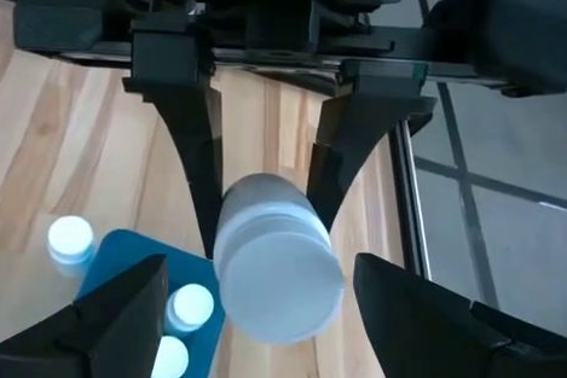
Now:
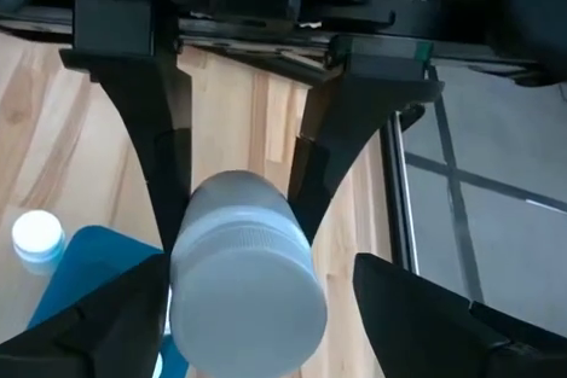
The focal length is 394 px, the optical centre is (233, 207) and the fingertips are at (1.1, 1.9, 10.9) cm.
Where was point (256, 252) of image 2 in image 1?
[287, 236]
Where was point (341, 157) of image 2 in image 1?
[352, 160]
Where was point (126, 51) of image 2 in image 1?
[177, 78]
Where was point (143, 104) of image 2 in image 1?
[187, 119]
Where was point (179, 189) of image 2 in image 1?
[215, 189]
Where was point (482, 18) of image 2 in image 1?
[467, 42]
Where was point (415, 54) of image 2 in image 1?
[413, 74]
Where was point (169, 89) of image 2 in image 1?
[209, 107]
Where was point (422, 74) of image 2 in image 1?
[419, 91]
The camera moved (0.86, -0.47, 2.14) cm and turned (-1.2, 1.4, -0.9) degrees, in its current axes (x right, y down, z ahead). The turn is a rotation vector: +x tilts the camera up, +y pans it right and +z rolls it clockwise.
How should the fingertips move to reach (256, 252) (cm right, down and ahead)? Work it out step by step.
Same point in image 1: (287, 236)
Lens distortion: small
Corrected for the turn = (287, 236) rotated by (1.2, -1.4, 0.9) degrees = (277, 228)
Disparity in y = 228 - 252 = -24 px
Pixels from centre = 228 - 207 = 21 px
Depth = (focal length * move down - pixels from centre * move ahead) / disparity = (394 * (-0.47) - 21 * 2.14) / (-24) = (-185.18 - 44.94) / (-24) = -230.12 / (-24) = 9.6 cm
Right of the camera = (x - centre x) * depth / focal length = (256 - 233) * 9.6 / 394 = 0.6 cm
Down from the camera = (y - centre y) * depth / focal length = (252 - 207) * 9.6 / 394 = 1.1 cm
Offset = (right, down, depth) - fingertips = (0.6, 1.1, 9.6) - (1.1, 1.9, 10.9) = (-0.5, -0.8, -1.3) cm
Would closing now pinch that exact spot? maybe
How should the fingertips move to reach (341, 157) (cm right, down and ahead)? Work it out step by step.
Same point in image 1: (352, 160)
Lens distortion: small
Corrected for the turn = (352, 160) rotated by (1.2, -1.4, 0.9) degrees = (343, 154)
Disparity in y = 154 - 157 = -3 px, too small to triangulate
Depth by eye ~ 12.5 cm
Right of the camera = (x - centre x) * depth / focal length = (341 - 233) * 12.5 / 394 = 3.4 cm
Down from the camera = (y - centre y) * depth / focal length = (157 - 207) * 12.5 / 394 = -1.6 cm
Offset = (right, down, depth) - fingertips = (3.4, -1.6, 12.5) - (1.1, 1.9, 10.9) = (2.3, -3.5, 1.6) cm
Would closing now pinch that exact spot? no
